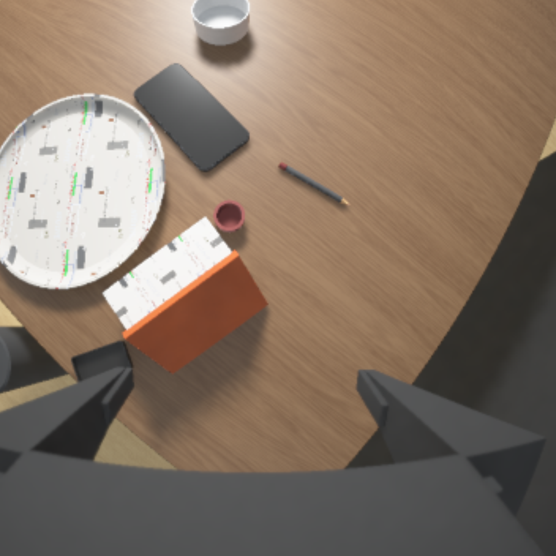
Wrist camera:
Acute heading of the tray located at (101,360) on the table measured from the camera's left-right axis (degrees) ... 21
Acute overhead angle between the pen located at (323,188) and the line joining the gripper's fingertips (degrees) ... 31
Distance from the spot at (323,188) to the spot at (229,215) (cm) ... 11.4
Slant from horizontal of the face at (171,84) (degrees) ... 0
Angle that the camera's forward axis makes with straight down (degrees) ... 8
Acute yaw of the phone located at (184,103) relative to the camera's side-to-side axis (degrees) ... 49
